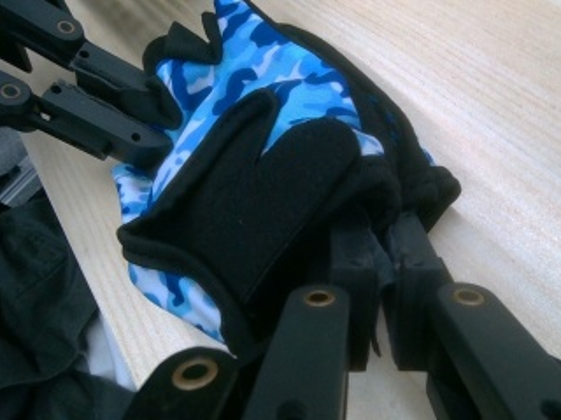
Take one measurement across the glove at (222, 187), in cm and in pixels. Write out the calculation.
Physical size ≈ 8.1 cm
Opposite edges: (130, 261), (363, 76)
Apparent size = √((363 − 130)² + (261 − 76)²) = 298 px
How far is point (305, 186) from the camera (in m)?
0.084
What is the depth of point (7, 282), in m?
0.279
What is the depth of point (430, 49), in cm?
13.9
